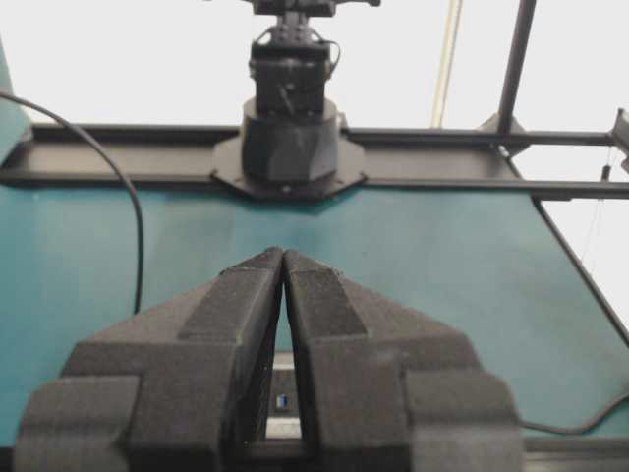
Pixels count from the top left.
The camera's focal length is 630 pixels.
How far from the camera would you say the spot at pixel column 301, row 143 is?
Around 741 millimeters
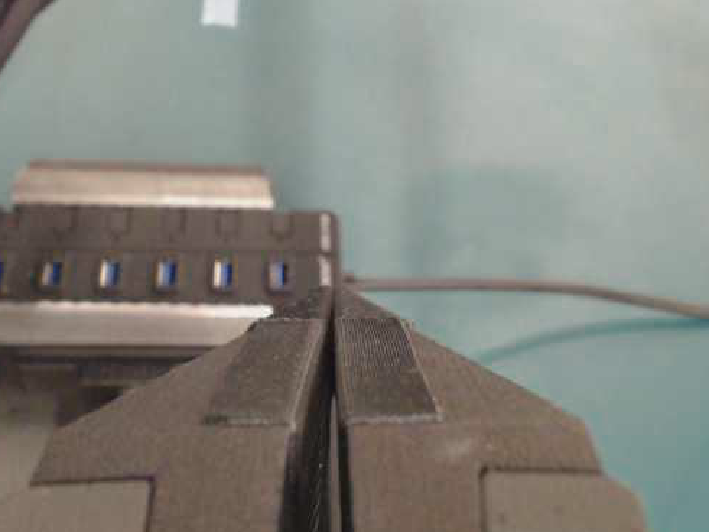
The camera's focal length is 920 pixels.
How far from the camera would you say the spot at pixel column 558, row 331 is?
Around 408 millimeters
